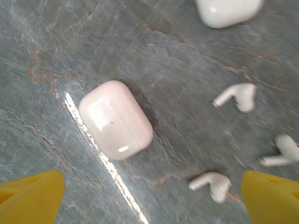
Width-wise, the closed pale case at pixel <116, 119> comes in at 0.044 metres.
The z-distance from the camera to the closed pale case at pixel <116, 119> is 0.140 metres.
